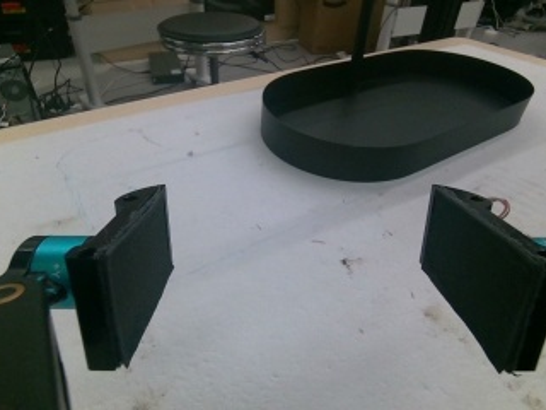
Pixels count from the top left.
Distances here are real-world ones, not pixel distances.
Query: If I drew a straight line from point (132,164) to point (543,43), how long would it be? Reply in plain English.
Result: As the crow flies, point (132,164) to point (543,43) is 381.0 centimetres.
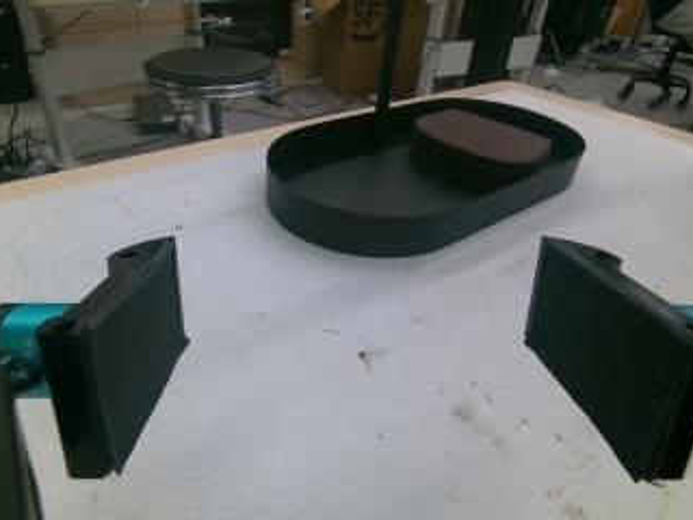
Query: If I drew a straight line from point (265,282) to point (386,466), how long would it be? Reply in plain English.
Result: As the crow flies, point (265,282) to point (386,466) is 12.4 centimetres.
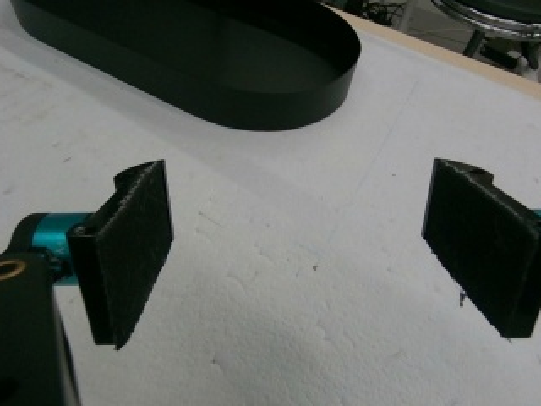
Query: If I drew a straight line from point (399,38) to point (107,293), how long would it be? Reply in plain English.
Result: As the crow flies, point (399,38) to point (107,293) is 38.0 centimetres.
